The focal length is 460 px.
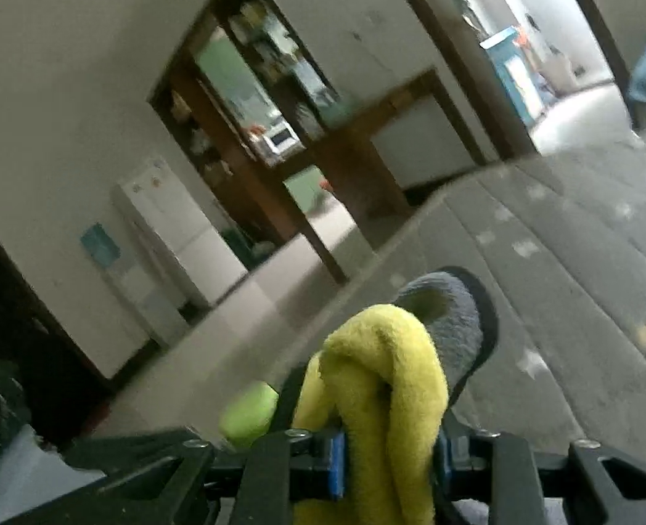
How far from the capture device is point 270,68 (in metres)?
3.14

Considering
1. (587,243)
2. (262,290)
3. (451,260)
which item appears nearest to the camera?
(587,243)

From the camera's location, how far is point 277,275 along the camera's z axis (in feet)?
12.13

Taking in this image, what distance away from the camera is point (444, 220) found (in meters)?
0.57

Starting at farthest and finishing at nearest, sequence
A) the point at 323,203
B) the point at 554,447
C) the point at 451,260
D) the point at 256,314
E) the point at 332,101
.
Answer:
the point at 323,203
the point at 256,314
the point at 332,101
the point at 451,260
the point at 554,447

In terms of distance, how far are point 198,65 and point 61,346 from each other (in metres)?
2.82

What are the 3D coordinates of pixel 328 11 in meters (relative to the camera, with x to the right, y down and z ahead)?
(-0.011, -1.461, 2.389)

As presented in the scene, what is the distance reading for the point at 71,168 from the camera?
12.333 ft

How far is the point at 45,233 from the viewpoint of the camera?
3631 millimetres

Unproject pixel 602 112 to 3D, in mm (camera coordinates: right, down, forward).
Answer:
(1741, -1015, 2437)

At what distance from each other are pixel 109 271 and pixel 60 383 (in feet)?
3.73

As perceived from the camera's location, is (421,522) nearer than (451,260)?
Yes

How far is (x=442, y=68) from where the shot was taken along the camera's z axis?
85.69 inches

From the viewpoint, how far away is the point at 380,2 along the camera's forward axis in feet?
7.05

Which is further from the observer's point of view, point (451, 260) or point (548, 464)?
point (451, 260)

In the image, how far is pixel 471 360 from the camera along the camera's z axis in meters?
0.13

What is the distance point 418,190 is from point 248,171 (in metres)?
1.76

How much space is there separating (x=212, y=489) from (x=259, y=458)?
13 mm

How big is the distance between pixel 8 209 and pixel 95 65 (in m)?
1.54

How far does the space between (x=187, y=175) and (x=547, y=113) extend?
127.14 inches

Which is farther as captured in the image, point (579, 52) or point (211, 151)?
point (211, 151)

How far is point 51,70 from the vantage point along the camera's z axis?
336.0 centimetres

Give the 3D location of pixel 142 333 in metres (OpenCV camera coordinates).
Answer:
(-1.701, 0.618, 4.019)
